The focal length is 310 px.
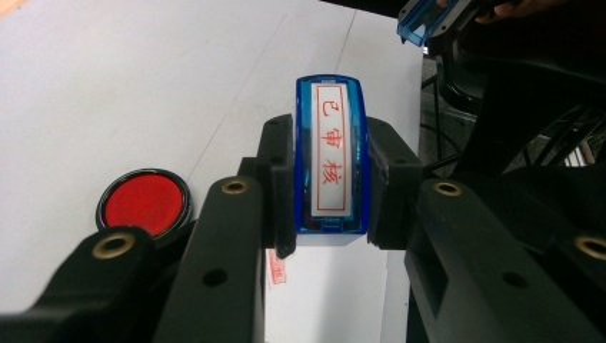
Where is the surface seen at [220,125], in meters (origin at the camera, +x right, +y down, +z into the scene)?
(-0.081, -0.046, 0.308)

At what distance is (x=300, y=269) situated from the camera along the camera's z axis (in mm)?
237

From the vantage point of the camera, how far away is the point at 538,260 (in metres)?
0.07

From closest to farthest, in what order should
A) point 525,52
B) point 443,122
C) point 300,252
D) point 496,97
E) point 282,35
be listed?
point 300,252, point 525,52, point 496,97, point 282,35, point 443,122

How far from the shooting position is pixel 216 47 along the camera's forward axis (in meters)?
0.38

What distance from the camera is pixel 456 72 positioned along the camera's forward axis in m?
0.77

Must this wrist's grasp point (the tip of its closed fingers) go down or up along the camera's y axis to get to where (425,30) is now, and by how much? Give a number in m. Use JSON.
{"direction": "up", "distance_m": 0.098}

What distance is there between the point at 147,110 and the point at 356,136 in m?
0.27

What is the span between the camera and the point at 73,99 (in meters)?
0.31

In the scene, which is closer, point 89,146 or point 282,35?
point 89,146

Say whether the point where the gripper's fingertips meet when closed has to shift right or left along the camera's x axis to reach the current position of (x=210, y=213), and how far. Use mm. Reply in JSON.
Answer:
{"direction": "left", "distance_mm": 25}

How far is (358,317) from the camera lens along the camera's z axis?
222 millimetres

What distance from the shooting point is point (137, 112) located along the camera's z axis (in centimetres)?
30.6

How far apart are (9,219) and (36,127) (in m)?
0.09

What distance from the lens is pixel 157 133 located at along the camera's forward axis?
11.57 inches

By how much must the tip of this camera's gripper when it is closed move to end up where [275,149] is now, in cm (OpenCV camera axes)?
(-1.3, -0.2, -1.4)

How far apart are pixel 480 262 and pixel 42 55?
44.6 centimetres

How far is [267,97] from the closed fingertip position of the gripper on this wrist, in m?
0.24

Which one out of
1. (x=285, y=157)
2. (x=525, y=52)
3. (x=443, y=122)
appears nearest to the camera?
(x=285, y=157)

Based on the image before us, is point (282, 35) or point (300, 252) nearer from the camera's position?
point (300, 252)

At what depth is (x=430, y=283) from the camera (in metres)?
0.07

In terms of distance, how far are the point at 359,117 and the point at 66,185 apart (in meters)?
0.26

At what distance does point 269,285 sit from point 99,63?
0.30 meters

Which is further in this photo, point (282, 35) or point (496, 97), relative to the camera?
point (282, 35)

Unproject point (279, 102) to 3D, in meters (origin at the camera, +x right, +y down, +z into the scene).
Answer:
(-0.025, -0.075, 0.335)

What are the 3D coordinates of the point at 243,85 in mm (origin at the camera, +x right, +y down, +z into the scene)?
(-66, -96, 344)
